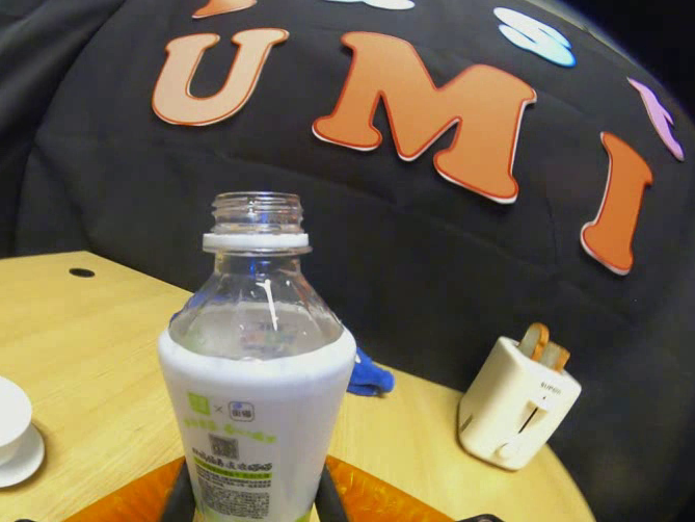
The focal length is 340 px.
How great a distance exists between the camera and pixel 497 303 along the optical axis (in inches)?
19.48

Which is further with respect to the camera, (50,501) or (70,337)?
(70,337)

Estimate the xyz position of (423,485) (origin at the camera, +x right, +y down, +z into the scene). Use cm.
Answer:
(9.6, 23.8, 25.5)

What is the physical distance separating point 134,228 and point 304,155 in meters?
0.38

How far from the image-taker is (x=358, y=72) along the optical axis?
49.1 centimetres

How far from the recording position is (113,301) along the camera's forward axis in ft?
1.35

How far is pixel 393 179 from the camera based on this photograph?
49.9 cm

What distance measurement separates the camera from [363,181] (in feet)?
1.66

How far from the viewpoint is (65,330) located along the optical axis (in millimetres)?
275

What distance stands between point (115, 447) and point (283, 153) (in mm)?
510

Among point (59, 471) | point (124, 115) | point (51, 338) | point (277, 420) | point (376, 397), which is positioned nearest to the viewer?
point (277, 420)

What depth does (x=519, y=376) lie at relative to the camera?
0.33m

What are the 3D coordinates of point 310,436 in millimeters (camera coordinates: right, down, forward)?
(-8, 55, 81)

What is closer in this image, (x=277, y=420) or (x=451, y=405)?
(x=277, y=420)

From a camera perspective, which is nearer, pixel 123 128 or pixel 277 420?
pixel 277 420

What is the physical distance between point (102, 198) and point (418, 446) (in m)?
0.75

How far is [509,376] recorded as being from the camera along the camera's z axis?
34.0 cm

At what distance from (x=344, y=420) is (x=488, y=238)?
36.1cm

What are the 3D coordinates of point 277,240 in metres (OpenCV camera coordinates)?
(-0.018, -0.006, 0.088)

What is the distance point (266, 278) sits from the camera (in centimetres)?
8.8

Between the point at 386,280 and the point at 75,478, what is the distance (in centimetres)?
48.1

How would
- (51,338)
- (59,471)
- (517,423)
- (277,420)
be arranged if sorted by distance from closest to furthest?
(277,420), (59,471), (51,338), (517,423)

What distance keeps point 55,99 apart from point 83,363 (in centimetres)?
80.5
